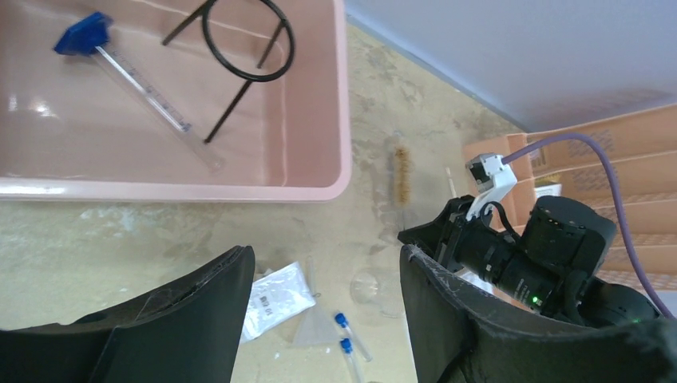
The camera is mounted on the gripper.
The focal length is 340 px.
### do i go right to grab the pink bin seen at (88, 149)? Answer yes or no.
no

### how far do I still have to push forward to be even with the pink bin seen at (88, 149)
approximately 16.5 centimetres

